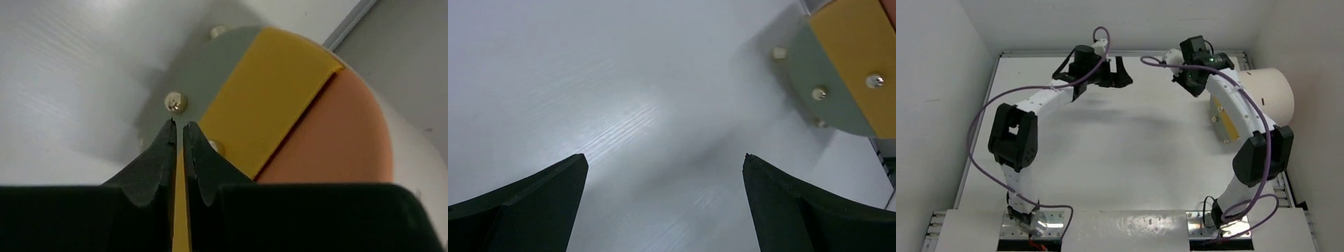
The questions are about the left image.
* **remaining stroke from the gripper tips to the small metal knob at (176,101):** 5 inches.
